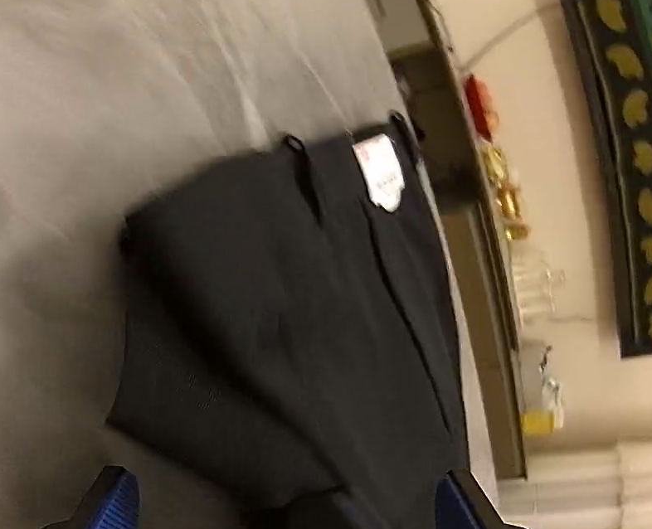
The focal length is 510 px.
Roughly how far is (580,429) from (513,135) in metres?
1.468

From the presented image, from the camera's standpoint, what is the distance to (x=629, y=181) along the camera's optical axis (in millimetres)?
1599

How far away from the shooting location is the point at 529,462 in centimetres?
212.2

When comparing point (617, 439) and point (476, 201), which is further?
point (617, 439)

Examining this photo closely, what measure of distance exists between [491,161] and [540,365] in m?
0.943

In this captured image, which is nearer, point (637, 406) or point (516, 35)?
point (516, 35)

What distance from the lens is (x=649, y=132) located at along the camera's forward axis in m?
1.497

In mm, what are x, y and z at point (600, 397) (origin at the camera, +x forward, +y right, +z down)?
(2128, 1310, 573)

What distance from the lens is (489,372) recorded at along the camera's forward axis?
1795 millimetres

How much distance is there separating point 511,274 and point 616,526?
1.314 meters

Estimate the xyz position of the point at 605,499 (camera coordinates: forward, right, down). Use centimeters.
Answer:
(188.2, 128.1, 98.3)

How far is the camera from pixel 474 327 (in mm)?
1729

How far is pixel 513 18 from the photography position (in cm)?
157.0

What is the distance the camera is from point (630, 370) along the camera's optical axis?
202.4 centimetres

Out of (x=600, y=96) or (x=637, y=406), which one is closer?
(x=600, y=96)

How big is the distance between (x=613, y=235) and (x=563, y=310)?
425 millimetres

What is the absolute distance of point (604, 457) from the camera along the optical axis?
200.0 cm

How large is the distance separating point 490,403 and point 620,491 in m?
0.826

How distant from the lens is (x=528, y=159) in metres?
1.784

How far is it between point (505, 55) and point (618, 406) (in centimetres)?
164.7

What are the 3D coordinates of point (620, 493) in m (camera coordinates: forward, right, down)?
(1.861, 1.342, 0.951)
